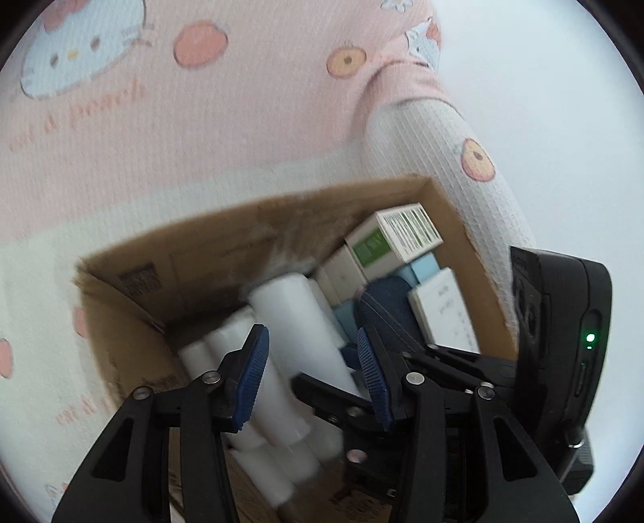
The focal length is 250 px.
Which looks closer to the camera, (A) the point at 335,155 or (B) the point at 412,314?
(B) the point at 412,314

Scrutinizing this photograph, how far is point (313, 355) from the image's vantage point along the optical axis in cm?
14.3

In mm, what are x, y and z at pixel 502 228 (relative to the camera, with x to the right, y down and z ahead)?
(190, -41, 200)

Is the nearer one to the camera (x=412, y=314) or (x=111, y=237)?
(x=412, y=314)

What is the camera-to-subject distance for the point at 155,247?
0.299 feet

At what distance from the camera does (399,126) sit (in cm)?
26.3

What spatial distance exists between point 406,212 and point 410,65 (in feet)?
0.765

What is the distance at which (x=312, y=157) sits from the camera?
13.39 inches

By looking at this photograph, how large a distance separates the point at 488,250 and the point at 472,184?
7.1 centimetres

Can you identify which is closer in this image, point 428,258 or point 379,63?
point 428,258

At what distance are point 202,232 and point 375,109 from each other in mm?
287

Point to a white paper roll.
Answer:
(298, 342)

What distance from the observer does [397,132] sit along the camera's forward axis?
0.877 feet

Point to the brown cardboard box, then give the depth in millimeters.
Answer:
(226, 250), 131 millimeters

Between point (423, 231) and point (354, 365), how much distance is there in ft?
0.419

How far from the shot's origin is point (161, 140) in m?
0.219

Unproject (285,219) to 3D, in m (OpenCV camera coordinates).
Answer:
(-0.018, -0.028, 0.138)

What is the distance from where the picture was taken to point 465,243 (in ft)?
0.653

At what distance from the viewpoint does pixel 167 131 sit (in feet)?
0.712
